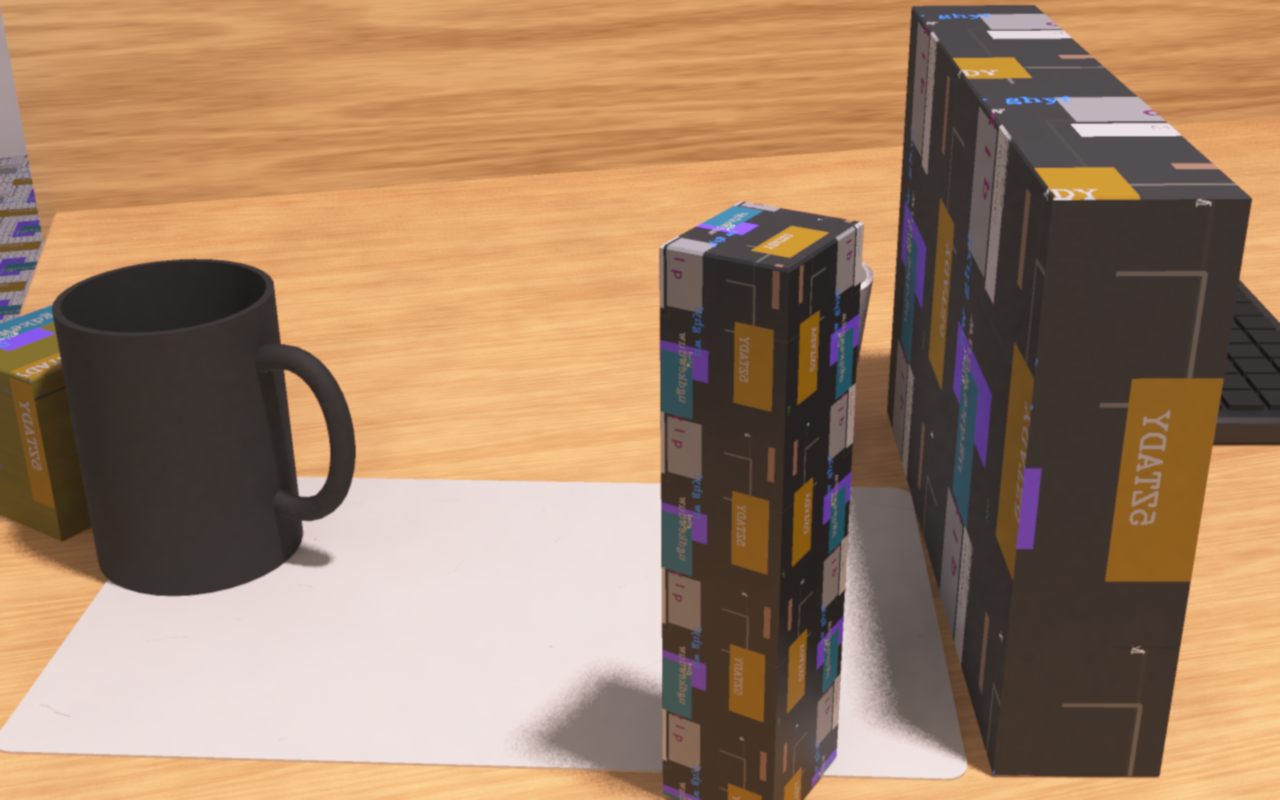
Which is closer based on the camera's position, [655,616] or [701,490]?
[701,490]

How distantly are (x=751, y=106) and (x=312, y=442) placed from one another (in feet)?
1.758

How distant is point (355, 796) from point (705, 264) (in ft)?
0.708

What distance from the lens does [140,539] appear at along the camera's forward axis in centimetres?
59.9

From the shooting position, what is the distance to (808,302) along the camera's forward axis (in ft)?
1.356

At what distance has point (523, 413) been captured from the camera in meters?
0.761

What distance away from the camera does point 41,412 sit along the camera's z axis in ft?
2.056

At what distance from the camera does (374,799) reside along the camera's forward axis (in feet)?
1.632

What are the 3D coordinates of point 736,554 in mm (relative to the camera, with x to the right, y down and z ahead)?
(28, 44, 443)

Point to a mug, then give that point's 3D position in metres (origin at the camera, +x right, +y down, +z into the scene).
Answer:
(191, 424), at (-0.169, 0.009, 0.580)

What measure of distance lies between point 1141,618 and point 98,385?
1.236 feet

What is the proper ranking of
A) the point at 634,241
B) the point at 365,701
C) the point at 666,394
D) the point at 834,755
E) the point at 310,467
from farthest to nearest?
the point at 634,241 > the point at 310,467 > the point at 365,701 > the point at 834,755 > the point at 666,394

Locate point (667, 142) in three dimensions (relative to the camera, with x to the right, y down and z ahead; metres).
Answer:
(0.020, -0.191, 1.147)

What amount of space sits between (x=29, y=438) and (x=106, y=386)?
3.32 inches

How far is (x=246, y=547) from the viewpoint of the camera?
2.006 ft

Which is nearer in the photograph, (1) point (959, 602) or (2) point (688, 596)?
(2) point (688, 596)

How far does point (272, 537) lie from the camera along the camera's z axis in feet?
2.036

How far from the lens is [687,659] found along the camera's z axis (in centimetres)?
46.8
